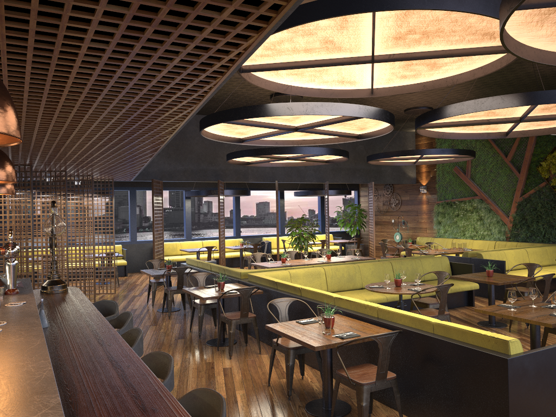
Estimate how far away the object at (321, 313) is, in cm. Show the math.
Opposite edges: (322, 304), (320, 323)
Physical size ≈ 18.7 cm
Size in pixels = √((322 − 320)² + (323 − 304)²) = 19 px
Focal length ≈ 480 px
Distance = focal length × physical size ÷ size in pixels = 480 × 18.7 ÷ 19 = 472.4 cm
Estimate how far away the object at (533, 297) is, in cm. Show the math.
Opposite edges: (533, 287), (533, 307)
Physical size ≈ 23.2 cm
Size in pixels = 307 − 287 = 20 px
Distance = focal length × physical size ÷ size in pixels = 480 × 23.2 ÷ 20 = 556.8 cm
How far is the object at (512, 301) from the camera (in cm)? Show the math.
Opposite edges: (512, 290), (512, 310)
Physical size ≈ 22.0 cm
Size in pixels = 310 − 290 = 20 px
Distance = focal length × physical size ÷ size in pixels = 480 × 22.0 ÷ 20 = 528.0 cm
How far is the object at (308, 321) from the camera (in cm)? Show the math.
Opposite edges: (297, 322), (318, 319)
Physical size ≈ 21.5 cm
Size in pixels = √((318 − 297)² + (322 − 319)²) = 21 px
Distance = focal length × physical size ÷ size in pixels = 480 × 21.5 ÷ 21 = 491.4 cm
